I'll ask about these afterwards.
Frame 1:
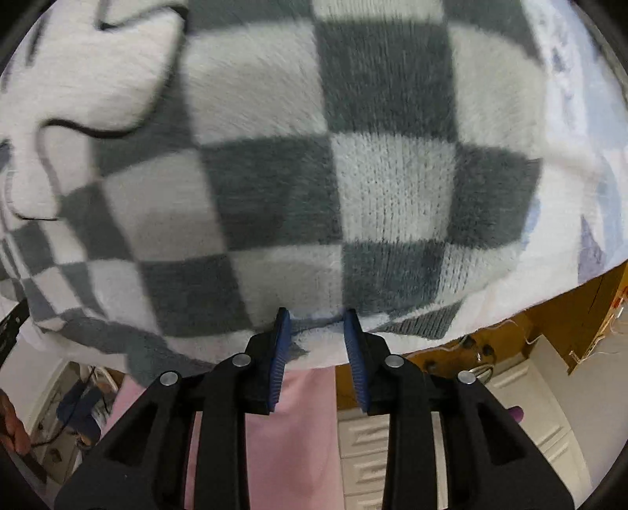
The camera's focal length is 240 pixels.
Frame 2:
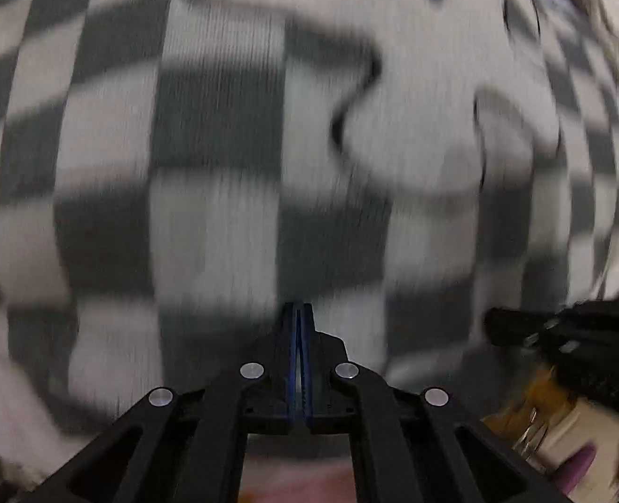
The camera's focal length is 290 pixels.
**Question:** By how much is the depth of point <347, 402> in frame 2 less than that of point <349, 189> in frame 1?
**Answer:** 1 in

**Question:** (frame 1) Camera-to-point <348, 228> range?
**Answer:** Approximately 4 in

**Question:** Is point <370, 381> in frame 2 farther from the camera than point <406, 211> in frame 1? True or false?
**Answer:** False

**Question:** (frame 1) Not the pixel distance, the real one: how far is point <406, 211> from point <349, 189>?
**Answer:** Approximately 1 in

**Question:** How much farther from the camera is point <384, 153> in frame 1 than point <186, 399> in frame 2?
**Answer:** 1 in

